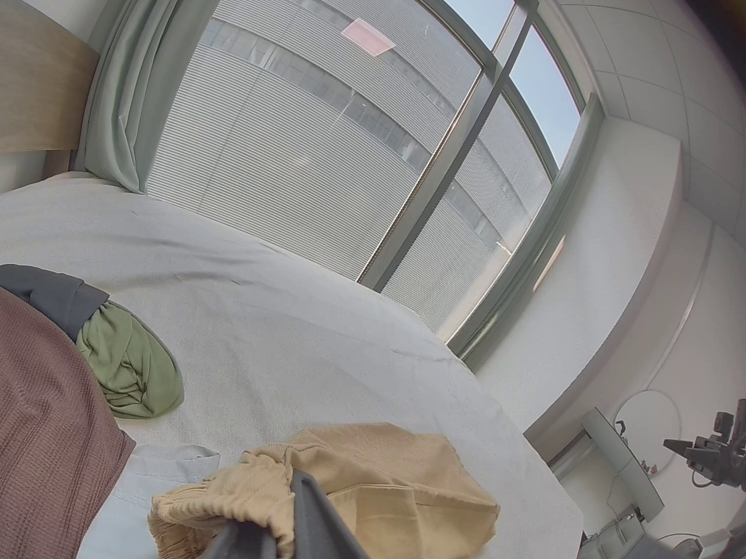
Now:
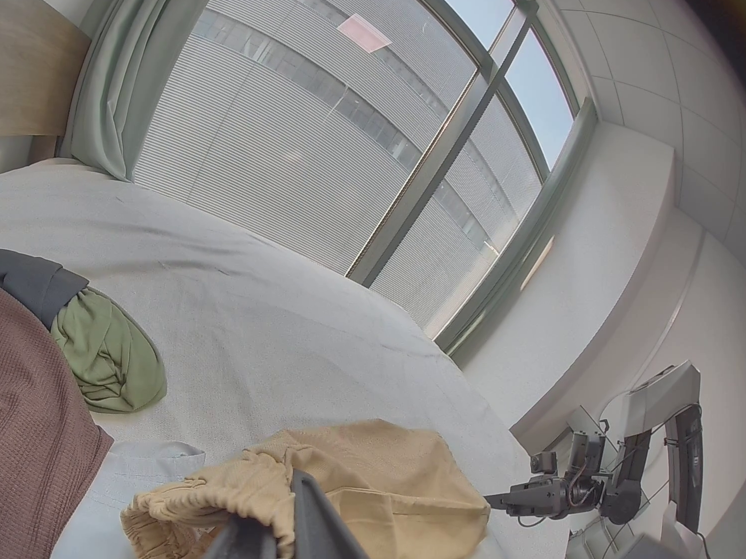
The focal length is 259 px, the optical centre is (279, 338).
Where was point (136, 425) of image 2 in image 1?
[156, 429]
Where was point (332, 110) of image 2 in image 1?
[340, 115]
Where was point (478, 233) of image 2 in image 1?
[490, 233]
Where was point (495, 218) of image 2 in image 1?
[507, 218]
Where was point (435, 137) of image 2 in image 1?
[443, 138]
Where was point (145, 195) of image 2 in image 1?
[158, 206]
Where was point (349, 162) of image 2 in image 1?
[358, 168]
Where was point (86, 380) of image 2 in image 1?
[110, 388]
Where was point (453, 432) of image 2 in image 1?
[463, 436]
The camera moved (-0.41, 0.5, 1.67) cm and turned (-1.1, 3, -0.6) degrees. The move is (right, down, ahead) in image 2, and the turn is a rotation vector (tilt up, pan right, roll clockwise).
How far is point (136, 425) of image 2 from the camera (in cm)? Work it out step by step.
Same point in image 1: (156, 429)
Lens distortion: too large to triangulate
Depth: about 20.3 cm
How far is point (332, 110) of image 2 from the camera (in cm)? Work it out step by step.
Same point in image 1: (340, 115)
Lens distortion: too large to triangulate
Depth: about 95.2 cm
